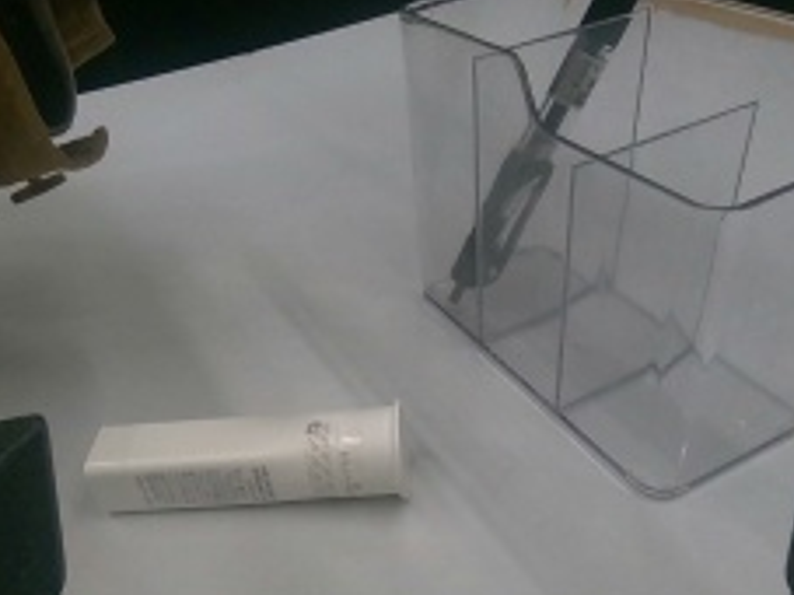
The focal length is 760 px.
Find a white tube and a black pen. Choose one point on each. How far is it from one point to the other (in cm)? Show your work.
White tube: pixel (330, 453), depth ≈ 20.0 cm
Black pen: pixel (526, 173), depth ≈ 19.4 cm
Offset in the image plane ≈ 8.8 cm
Depth offset = 20.0 - 19.4 = 0.6 cm
Straight-line distance = sqrt(offset in the image plane^2 + depth offset^2) = sqrt(8.8^2 + 0.6^2) = 8.8 cm
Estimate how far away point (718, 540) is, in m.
0.190
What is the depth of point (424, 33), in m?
0.214
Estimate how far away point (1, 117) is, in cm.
23.8
